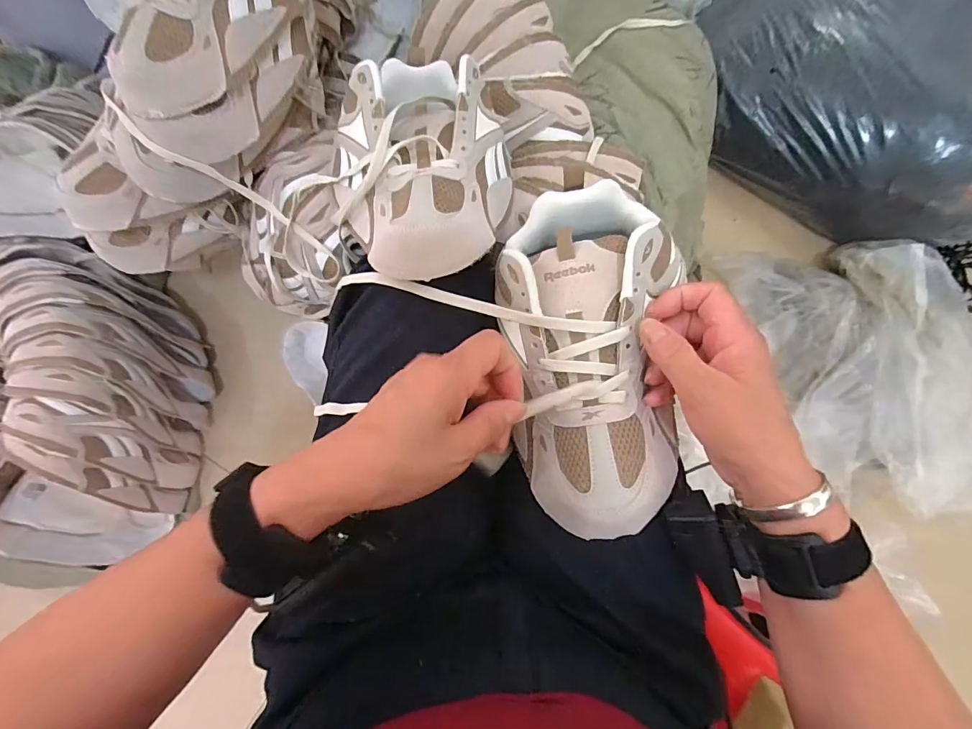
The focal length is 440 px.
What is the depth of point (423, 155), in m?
0.32
